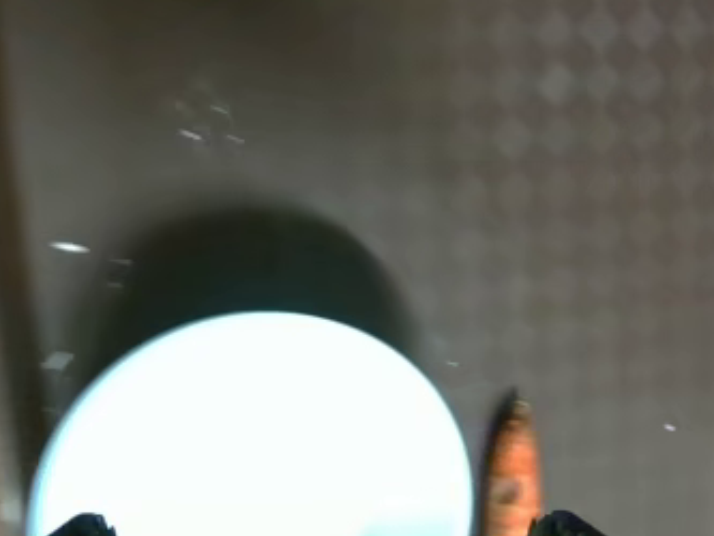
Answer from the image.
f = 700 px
Given 0.38 metres, is the spot at (x=382, y=183) nearer the camera than that? yes
Given 0.13 metres, is the spot at (x=161, y=31) nearer the camera than that? no
Given 0.1 metres, is the spot at (x=607, y=65) nearer the camera than that? no
Given 0.5 metres, is the spot at (x=408, y=67) nearer the camera than that? yes
